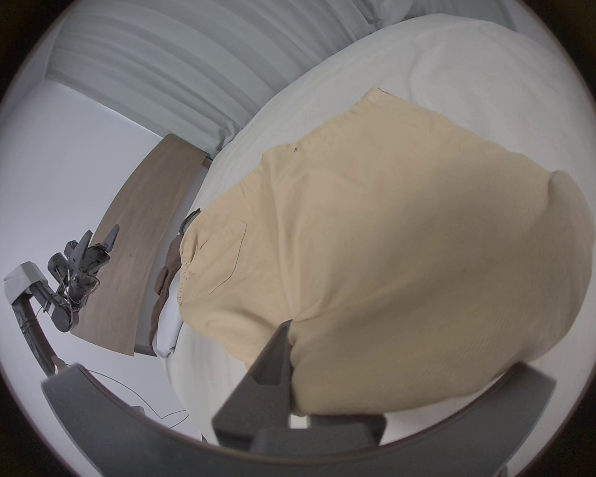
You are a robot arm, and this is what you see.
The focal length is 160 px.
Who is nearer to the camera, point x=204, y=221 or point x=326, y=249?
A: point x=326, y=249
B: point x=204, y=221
A
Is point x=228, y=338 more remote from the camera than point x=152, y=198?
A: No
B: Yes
A
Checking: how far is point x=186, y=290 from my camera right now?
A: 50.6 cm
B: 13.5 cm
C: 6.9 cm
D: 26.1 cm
D
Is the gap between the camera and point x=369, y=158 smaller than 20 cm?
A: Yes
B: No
A
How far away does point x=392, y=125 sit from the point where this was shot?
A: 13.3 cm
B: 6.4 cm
A
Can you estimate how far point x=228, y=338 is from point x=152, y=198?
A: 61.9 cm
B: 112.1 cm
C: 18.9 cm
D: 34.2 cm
B
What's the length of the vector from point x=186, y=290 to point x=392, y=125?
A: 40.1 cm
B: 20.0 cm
A
